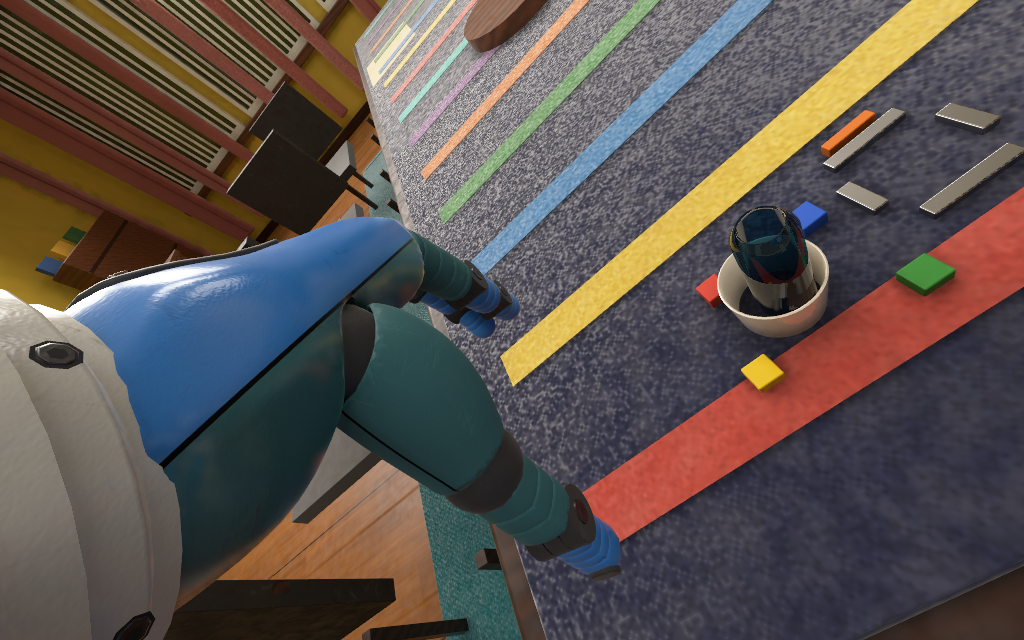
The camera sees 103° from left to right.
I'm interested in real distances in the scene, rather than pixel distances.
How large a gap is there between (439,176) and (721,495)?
1.072 m

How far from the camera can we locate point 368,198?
3.685 metres

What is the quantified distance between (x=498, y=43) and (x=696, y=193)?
1048 millimetres

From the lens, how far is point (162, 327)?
5.5 cm

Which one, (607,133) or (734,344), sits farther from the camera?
(607,133)

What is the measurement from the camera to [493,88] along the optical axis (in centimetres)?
123.0

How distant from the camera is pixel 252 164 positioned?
2.358 metres

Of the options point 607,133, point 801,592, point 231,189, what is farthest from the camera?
point 231,189

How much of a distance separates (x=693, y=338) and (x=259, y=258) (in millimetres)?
532

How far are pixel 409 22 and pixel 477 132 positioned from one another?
1.657 m

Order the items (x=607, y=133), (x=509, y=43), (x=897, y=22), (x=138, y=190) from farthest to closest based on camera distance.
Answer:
(x=138, y=190) → (x=509, y=43) → (x=607, y=133) → (x=897, y=22)

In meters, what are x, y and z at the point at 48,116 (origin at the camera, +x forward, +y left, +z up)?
(3.942, 4.439, 1.949)

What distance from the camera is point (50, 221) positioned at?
4.213m

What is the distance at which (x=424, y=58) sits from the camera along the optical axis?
1800 millimetres

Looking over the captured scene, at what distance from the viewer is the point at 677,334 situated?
0.544 metres

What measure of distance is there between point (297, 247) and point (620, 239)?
2.092ft

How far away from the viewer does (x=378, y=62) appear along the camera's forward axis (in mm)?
2353

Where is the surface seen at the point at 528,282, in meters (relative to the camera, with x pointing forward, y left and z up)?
(0.770, -0.031, 0.070)

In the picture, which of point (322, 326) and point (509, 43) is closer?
point (322, 326)

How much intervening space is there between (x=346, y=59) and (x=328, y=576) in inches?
188.74

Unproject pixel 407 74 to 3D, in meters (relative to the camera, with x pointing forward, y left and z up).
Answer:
(1.876, 0.476, 1.119)

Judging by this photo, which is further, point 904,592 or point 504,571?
point 504,571

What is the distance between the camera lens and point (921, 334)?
38.8 cm
